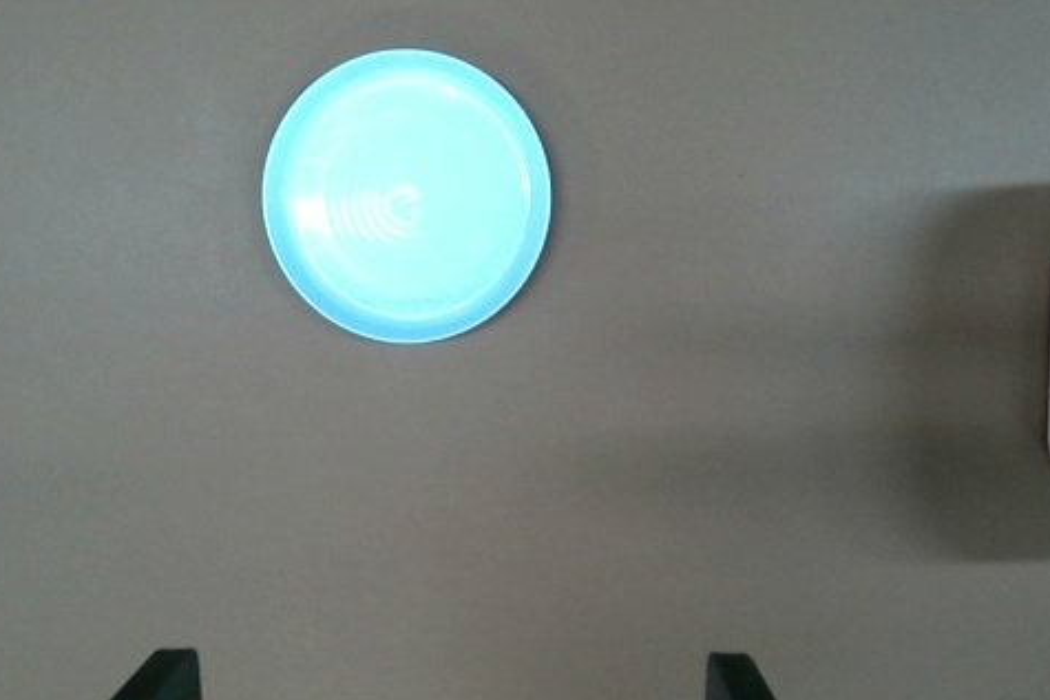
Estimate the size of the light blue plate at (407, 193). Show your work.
Real size ≈ 18.4 cm
Opposite edges: (406, 51), (406, 341)
Apparent size = 341 − 51 = 290 px
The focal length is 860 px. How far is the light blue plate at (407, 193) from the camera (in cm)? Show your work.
Distance = focal length × real size / apparent size = 860 × 18.4 / 290 = 54.6 cm
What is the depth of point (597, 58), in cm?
55.4
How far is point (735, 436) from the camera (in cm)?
58.6
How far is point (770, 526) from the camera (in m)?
0.594
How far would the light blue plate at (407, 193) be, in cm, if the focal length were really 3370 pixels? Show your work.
Distance = focal length × real size / apparent size = 3370 × 18.4 / 290 = 213.8 cm
